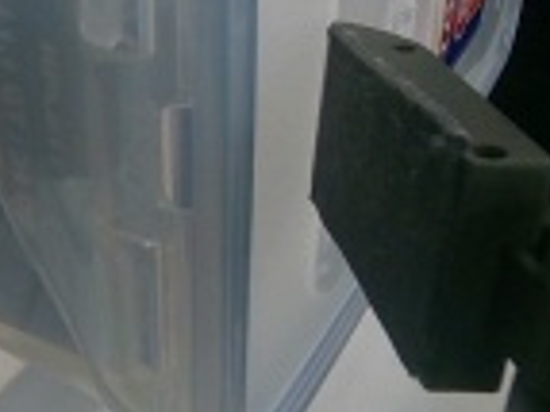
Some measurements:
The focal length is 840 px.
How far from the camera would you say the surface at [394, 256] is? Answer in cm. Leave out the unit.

9.4

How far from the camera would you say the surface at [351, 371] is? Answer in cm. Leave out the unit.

50.3

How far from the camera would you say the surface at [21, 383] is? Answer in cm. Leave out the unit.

38.4

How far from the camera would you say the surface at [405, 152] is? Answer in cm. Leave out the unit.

9.1

